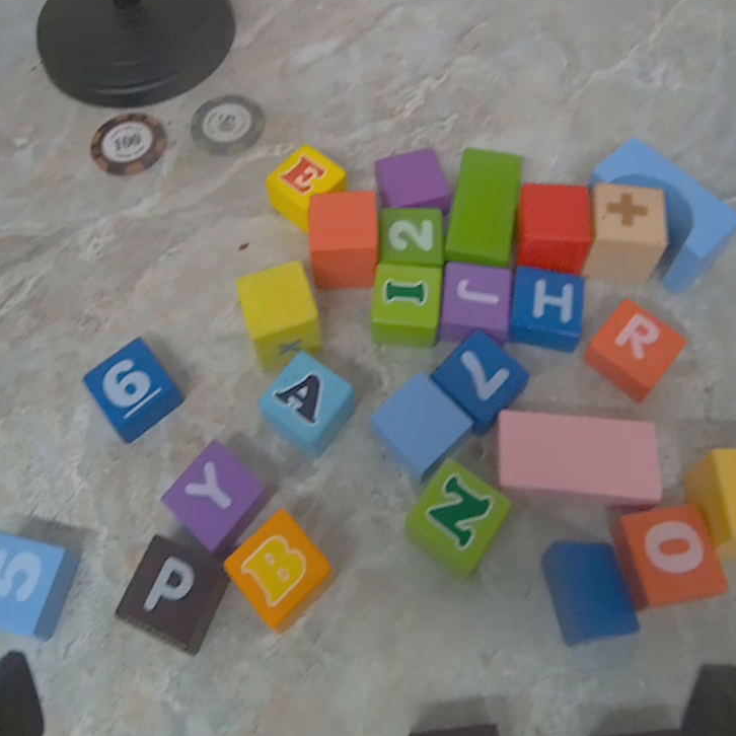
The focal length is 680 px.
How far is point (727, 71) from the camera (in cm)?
38.8
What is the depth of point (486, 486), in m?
0.26
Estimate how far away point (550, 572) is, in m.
0.25
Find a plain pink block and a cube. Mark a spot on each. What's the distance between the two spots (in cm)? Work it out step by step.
Plain pink block: pixel (566, 456), depth ≈ 26.7 cm
Cube: pixel (134, 388), depth ≈ 29.1 cm
Offset across the image ≈ 17.8 cm
Depth offset = 29.1 − 26.7 = 2.4 cm
Straight-line distance = √(offset across the image² + depth offset²) = √(17.8² + 2.4²) = 18.0 cm
